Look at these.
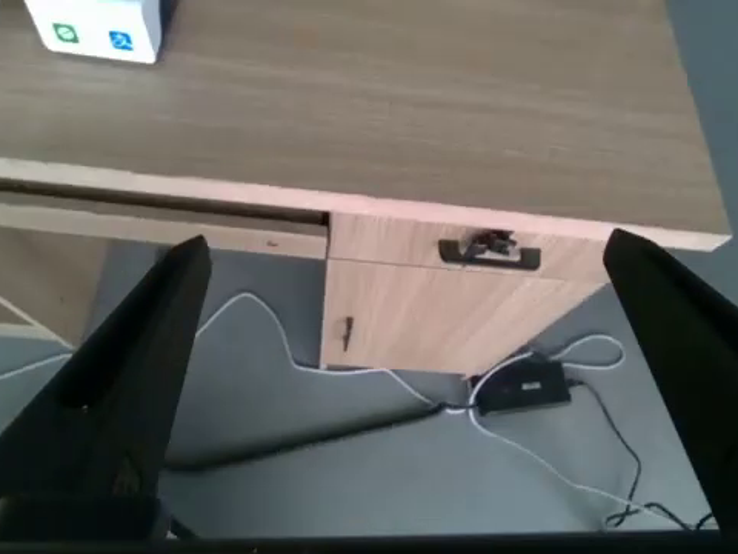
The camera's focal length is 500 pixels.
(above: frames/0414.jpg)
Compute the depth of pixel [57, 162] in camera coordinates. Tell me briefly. Pixel [57, 162] sits about 37.0 centimetres away.
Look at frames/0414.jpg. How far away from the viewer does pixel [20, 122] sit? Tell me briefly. It's about 37.8 centimetres away.
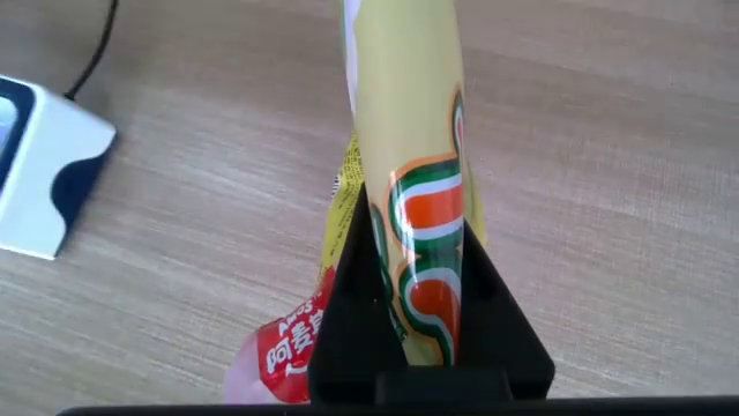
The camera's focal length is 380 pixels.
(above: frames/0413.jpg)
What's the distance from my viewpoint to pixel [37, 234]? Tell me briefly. That's 27.0 centimetres.
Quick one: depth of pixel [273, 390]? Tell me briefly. Its depth is about 10.9 centimetres.
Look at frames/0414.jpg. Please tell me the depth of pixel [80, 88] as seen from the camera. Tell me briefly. It's 39.5 centimetres away.
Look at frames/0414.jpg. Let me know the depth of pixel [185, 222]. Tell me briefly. The depth is 45.6 centimetres.
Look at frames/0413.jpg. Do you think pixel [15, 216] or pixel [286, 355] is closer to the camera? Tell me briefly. Should be pixel [286, 355].
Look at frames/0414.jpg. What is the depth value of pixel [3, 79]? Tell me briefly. About 38.8 centimetres from the camera.
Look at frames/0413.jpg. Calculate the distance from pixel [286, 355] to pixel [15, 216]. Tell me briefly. Looks like 26.0 centimetres.
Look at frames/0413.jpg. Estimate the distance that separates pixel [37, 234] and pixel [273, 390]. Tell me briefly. 26.9 centimetres
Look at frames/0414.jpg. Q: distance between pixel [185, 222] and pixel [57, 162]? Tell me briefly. roughly 11.3 centimetres
